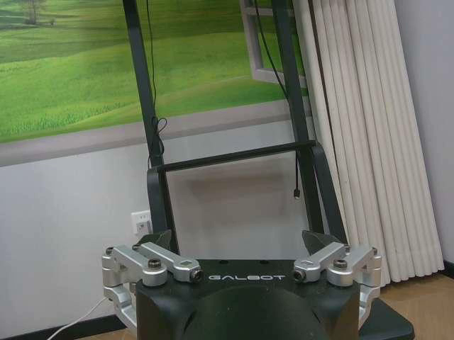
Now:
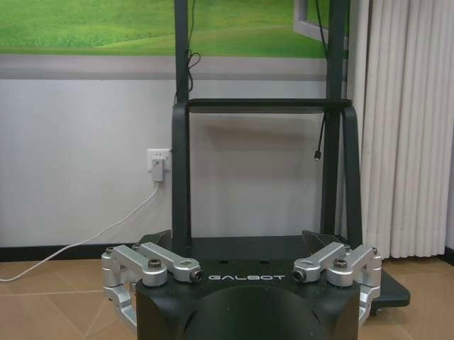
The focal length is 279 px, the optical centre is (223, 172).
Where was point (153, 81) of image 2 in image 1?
[127, 147]
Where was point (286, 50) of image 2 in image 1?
[249, 97]
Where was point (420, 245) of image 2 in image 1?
[418, 264]
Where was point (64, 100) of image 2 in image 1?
[44, 179]
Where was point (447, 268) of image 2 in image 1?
[451, 283]
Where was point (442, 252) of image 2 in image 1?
[442, 267]
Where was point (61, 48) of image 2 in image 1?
[36, 132]
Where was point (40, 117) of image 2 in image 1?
[22, 200]
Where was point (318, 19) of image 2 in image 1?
[271, 65]
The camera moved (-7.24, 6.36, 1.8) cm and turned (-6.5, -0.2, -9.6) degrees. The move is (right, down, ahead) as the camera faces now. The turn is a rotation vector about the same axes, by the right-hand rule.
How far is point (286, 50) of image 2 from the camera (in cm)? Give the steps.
In image 1: (249, 97)
Lens distortion: small
With the camera's turn undone = (249, 97) rotated by (6.5, 0.2, 9.6) degrees = (266, 68)
Parallax in x = 266 − 286 = -20 px
Pixels from centre = 266 − 223 = 43 px
Depth = (focal length × move right − pixels from centre × move ahead) ÷ parallax = (279 × (-7.24) − 43 × 1.8) ÷ (-20) = (-2019.96 − 77.4) ÷ (-20) = -2097.36 ÷ (-20) = 104.9 cm
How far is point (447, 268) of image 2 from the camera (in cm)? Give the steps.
In image 1: (451, 283)
Lens distortion: small
With the camera's turn undone = (451, 283) rotated by (6.5, 0.2, 9.6) degrees = (424, 283)
Parallax in x = 424 − 447 = -23 px
Pixels from centre = 424 − 223 = 201 px
Depth = (focal length × move right − pixels from centre × move ahead) ÷ parallax = (279 × (-7.24) − 201 × 1.8) ÷ (-23) = (-2019.96 − 361.8) ÷ (-23) = -2381.76 ÷ (-23) = 103.6 cm
